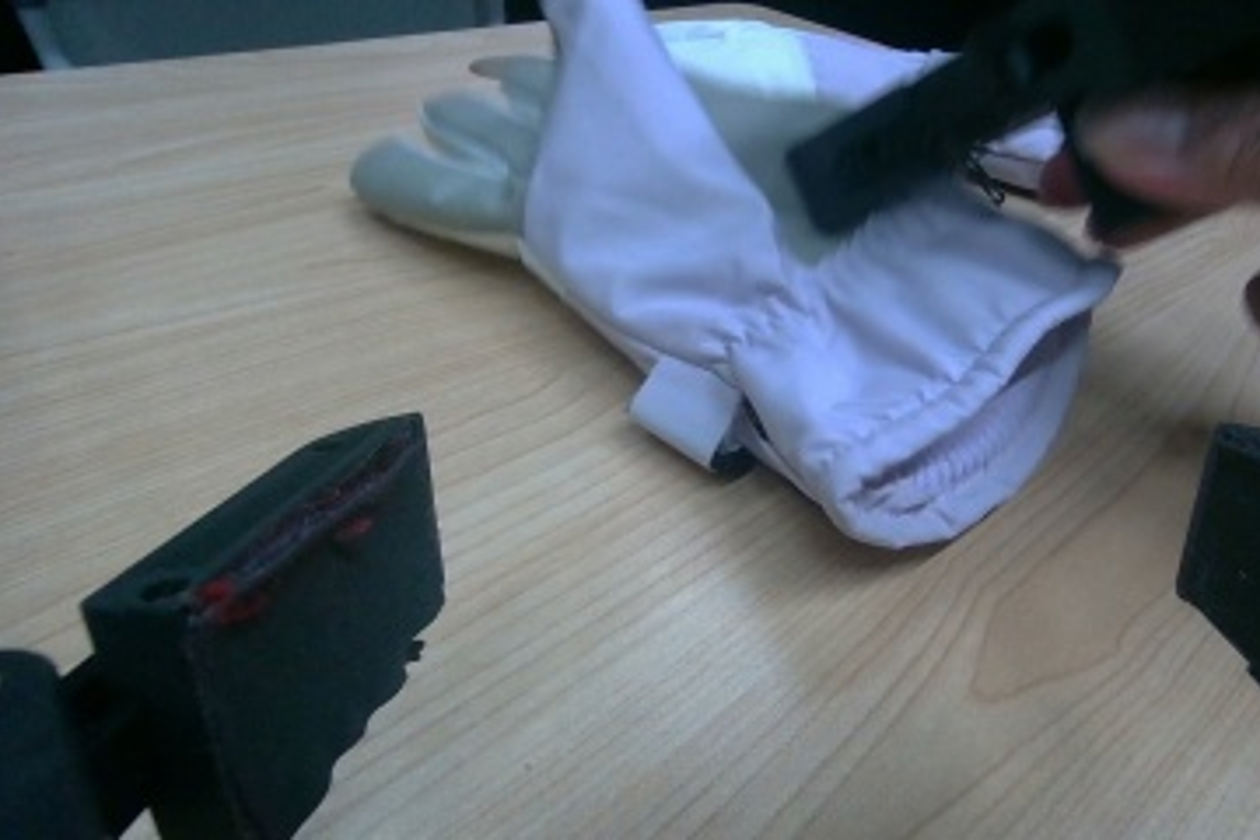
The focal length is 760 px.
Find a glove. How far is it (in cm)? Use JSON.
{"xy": [866, 358], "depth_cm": 17.6}
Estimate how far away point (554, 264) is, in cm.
20.5
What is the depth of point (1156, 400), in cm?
22.2
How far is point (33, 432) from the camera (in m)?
0.175
